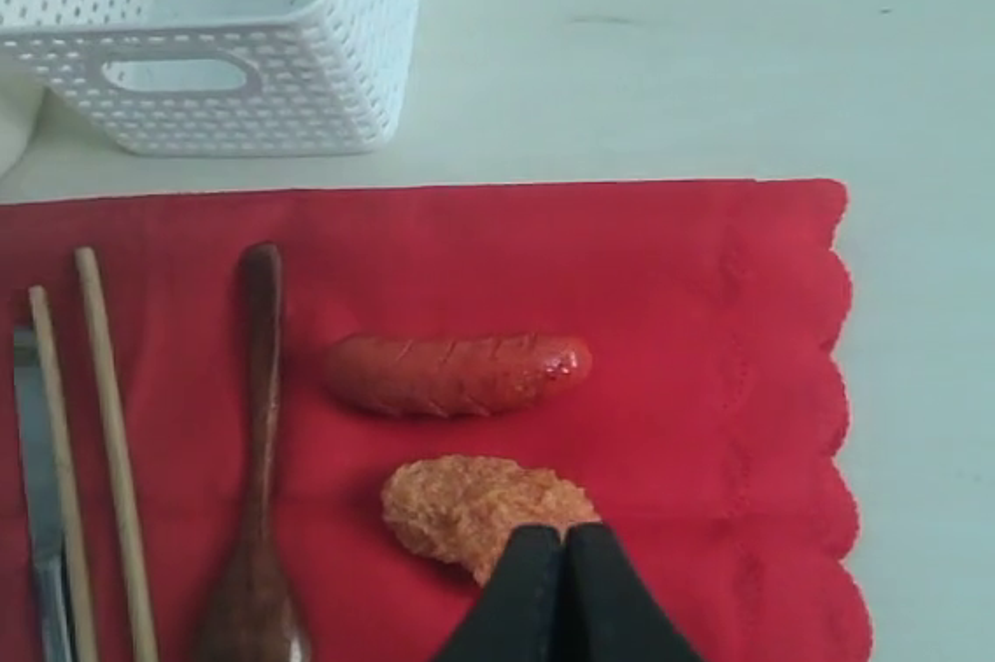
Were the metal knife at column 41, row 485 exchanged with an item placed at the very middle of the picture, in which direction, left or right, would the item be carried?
left
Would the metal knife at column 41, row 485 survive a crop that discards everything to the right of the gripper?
yes
